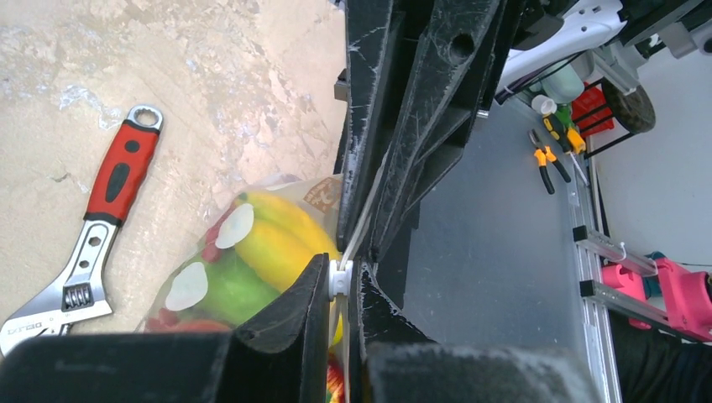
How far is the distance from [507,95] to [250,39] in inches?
20.25

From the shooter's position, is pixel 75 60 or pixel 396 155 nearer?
pixel 396 155

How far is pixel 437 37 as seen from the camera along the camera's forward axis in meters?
0.12

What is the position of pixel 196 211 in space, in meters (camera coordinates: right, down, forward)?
(-0.171, 0.009, 0.376)

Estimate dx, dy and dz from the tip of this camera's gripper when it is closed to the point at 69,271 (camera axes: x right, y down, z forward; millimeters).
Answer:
(-234, 32, 148)

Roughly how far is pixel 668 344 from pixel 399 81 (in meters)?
1.04

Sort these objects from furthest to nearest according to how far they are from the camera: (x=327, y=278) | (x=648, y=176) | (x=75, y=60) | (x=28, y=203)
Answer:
1. (x=648, y=176)
2. (x=75, y=60)
3. (x=28, y=203)
4. (x=327, y=278)

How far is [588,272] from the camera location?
69.9cm

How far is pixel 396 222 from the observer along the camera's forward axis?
0.14 meters

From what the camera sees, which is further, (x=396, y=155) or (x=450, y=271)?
(x=450, y=271)

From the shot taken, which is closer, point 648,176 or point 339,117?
point 339,117

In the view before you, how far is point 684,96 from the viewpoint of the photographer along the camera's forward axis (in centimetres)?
215.5

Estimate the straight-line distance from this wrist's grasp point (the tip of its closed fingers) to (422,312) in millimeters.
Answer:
354

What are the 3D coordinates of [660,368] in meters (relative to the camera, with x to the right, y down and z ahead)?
(0.679, 0.376, 0.812)

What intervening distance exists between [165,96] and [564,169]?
76.2 centimetres

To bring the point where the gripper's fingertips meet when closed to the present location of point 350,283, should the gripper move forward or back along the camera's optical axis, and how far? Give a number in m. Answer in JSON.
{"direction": "back", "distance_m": 0.035}

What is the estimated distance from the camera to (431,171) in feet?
0.54

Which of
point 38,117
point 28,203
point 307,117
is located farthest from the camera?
point 307,117

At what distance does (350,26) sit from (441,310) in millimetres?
430

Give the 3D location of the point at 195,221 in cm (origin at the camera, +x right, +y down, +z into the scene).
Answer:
(-17.0, 1.9, 37.2)

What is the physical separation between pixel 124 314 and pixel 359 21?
1.057ft

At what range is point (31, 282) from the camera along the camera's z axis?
11.43 inches

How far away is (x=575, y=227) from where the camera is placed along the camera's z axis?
2.374 feet

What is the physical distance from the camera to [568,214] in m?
0.74

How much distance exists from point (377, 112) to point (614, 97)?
1.84m

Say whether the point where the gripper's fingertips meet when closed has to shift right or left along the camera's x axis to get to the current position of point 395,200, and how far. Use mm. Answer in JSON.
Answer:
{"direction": "right", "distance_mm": 19}

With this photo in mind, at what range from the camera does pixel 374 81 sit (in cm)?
12.9
